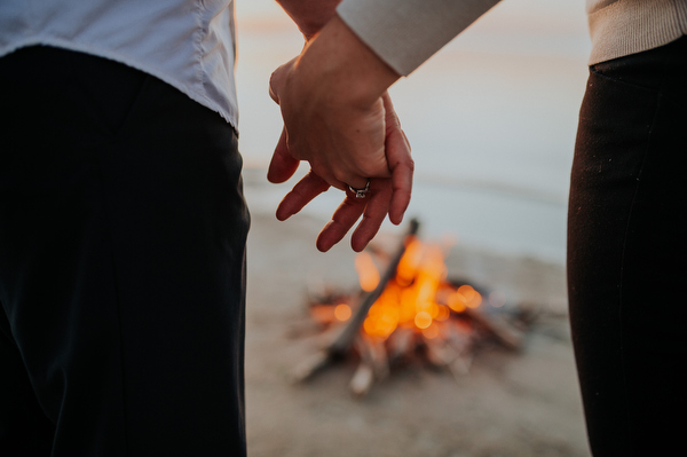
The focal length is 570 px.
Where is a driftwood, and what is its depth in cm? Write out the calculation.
Location: (355, 321)
Edge pixels: (302, 380), (419, 223)
Size in pixels = √((419 - 302)² + (380 - 223)²) = 196 px
Actual size ≈ 57.0 cm
Depth = focal length · actual size / size in pixels = 570 · 57.0 / 196 = 165.8 cm
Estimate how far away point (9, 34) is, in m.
0.60
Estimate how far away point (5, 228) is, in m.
0.63
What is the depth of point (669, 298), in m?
0.70
